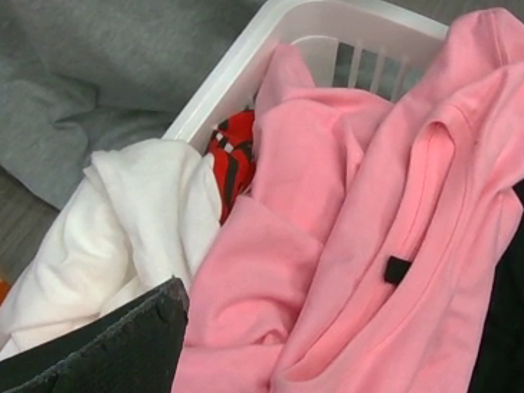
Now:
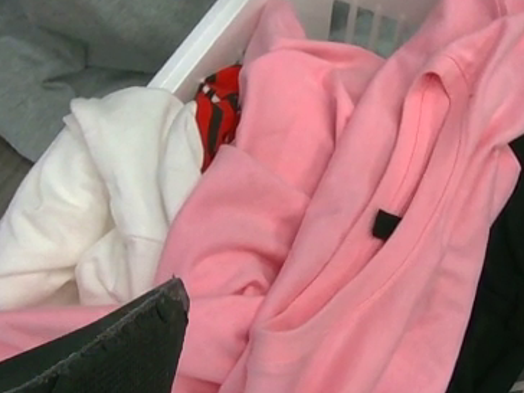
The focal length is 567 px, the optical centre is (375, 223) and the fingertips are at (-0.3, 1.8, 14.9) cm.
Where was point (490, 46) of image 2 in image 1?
[492, 94]
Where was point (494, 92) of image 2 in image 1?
[497, 138]
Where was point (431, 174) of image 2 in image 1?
[438, 219]
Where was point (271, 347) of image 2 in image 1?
out of view
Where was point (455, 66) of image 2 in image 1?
[460, 114]
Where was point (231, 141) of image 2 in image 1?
[247, 192]
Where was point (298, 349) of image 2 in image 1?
out of view
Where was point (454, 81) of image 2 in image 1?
[459, 128]
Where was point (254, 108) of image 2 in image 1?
[268, 159]
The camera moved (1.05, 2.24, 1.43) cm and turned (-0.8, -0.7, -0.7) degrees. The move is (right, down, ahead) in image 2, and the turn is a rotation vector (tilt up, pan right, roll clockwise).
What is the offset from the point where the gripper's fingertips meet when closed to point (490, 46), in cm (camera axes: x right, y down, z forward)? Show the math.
Same point in image 1: (492, 94)
Lens distortion: small
With the camera's turn undone = (492, 94) rotated by (0.8, 0.7, 0.7) degrees = (501, 87)
Shift in y = 87 - 46 = 41 px
Pixels from centre = 87 - 223 = -136 px
Depth = (focal length * move down - pixels from centre * move ahead) / shift = (567 * 2.24 - (-136) * 1.43) / 41 = (1270.08 - (-194.48)) / 41 = 1464.56 / 41 = 35.7 cm
Right of the camera = (x - centre x) * depth / focal length = (490 - 375) * 35.7 / 567 = 7.2 cm
Down from the camera = (y - centre y) * depth / focal length = (46 - 223) * 35.7 / 567 = -11.1 cm
From the fingertips = (right, down, depth) - fingertips = (7.2, -11.1, 35.7) - (-0.3, 1.8, 14.9) = (7.5, -12.9, 20.8) cm
Between the fingers? no
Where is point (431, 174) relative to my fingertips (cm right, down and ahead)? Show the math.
Same point in image 1: (438, 219)
Lens distortion: small
With the camera's turn undone = (438, 219) rotated by (0.8, 0.7, 0.7) degrees = (445, 212)
Shift in y = 212 - 174 = 38 px
Pixels from centre = 212 - 223 = -11 px
Depth = (focal length * move down - pixels from centre * move ahead) / shift = (567 * 2.24 - (-11) * 1.43) / 38 = (1270.08 - (-15.73)) / 38 = 1285.81 / 38 = 33.8 cm
Right of the camera = (x - centre x) * depth / focal length = (431 - 375) * 33.8 / 567 = 3.3 cm
Down from the camera = (y - centre y) * depth / focal length = (174 - 223) * 33.8 / 567 = -2.9 cm
From the fingertips = (right, down, depth) - fingertips = (3.3, -2.9, 33.8) - (-0.3, 1.8, 14.9) = (3.6, -4.7, 18.9) cm
Between the fingers? no
